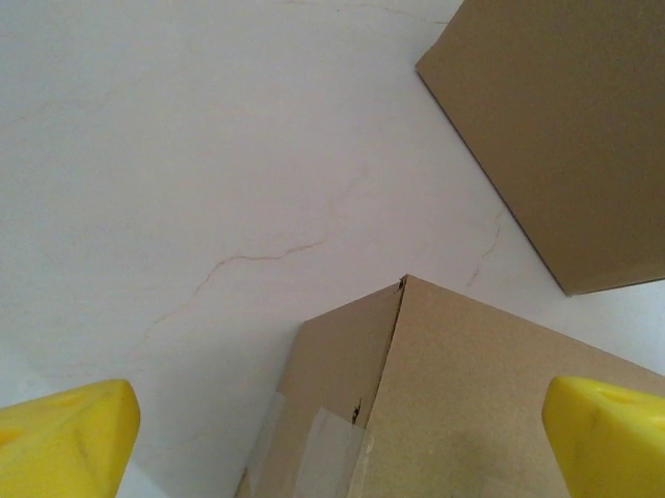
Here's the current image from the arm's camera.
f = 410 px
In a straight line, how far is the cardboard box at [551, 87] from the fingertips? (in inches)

10.1

